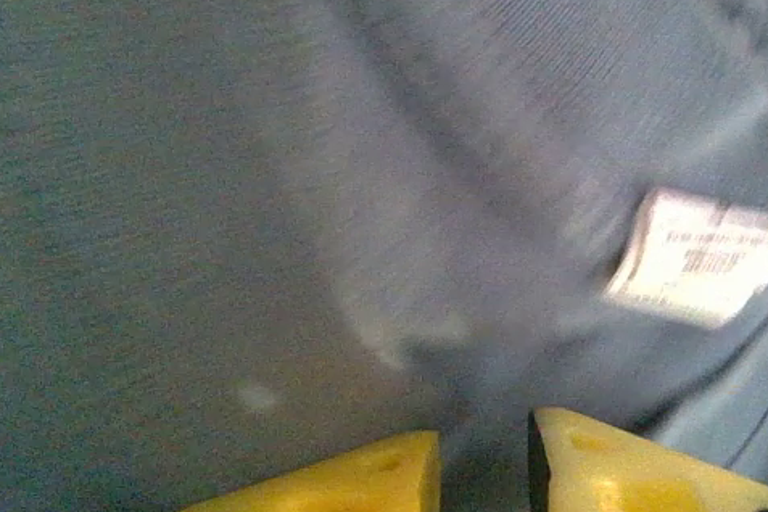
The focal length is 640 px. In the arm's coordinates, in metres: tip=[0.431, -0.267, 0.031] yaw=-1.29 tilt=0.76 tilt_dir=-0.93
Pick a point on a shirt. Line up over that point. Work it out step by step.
Shirt: at (450, 111)
Going straight down, the gripper lands at: (427, 408)
Error right in the image ≈ 0.005 m
Error up in the image ≈ 0.047 m
Image right, in the arm's axes = (cos(yaw), sin(yaw)) = (cos(-1.29), sin(-1.29)) = (0.277, -0.961)
Image up, in the arm's axes = (-sin(yaw), cos(yaw)) = (0.961, 0.277)
Move = error right × image right + error up × image up = 0.005 × (0.277, -0.961) + 0.047 × (0.961, 0.277) = (0.047, 0.008) m
Target = tip + move = (0.431, -0.267) + (0.047, 0.008) = (0.478, -0.259) m
Distance to move = √(0.047² + 0.008²) = 0.048 m
Lined up before moving (within 0.02 m)? 0.048 ≥ 0.02, so no
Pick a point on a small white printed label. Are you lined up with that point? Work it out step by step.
Small white printed label: at (702, 251)
Going straight down, the gripper lands at: (427, 408)
Error right in the image ≈ 0.064 m
Error up in the image ≈ 0.016 m
Image right, in the arm's axes = (cos(yaw), sin(yaw)) = (cos(-1.29), sin(-1.29)) = (0.277, -0.961)
Image up, in the arm's axes = (-sin(yaw), cos(yaw)) = (0.961, 0.277)
Move = error right × image right + error up × image up = 0.064 × (0.277, -0.961) + 0.016 × (0.961, 0.277) = (0.033, -0.057) m
Target = tip + move = (0.431, -0.267) + (0.033, -0.057) = (0.464, -0.324) m
Distance to move = √(0.033² + (-0.057)²) = 0.066 m
Lined up (within 0.02 m)? 0.066 ≥ 0.02, so no
